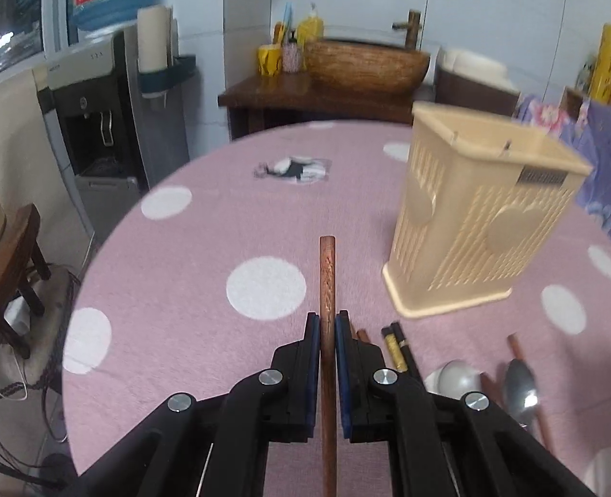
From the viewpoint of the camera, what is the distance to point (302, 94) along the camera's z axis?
70.1 centimetres

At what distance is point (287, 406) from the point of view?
0.222ft

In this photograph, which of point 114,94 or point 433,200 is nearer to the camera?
point 433,200

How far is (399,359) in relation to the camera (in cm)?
20.0

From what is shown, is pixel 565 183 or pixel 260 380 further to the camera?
pixel 565 183

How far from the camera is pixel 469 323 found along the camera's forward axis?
22.5 cm

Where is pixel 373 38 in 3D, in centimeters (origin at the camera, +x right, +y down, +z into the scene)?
(24.0, -78.9, 88.0)

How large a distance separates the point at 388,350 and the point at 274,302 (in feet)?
0.328

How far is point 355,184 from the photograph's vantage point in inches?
14.75

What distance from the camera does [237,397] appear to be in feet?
0.217

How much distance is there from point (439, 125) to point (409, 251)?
3.85 inches

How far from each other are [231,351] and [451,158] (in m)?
0.197

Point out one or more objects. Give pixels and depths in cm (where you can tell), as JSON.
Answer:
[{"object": "reddish chopstick", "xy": [328, 278]}, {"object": "tablecloth", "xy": [211, 231], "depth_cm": 30.8}]

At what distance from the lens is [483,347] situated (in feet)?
0.677

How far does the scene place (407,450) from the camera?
4.7 cm

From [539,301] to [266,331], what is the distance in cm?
27.6

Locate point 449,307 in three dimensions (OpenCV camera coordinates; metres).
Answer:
(0.125, 0.052, 0.233)

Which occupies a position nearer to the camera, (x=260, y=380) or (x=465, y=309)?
(x=260, y=380)
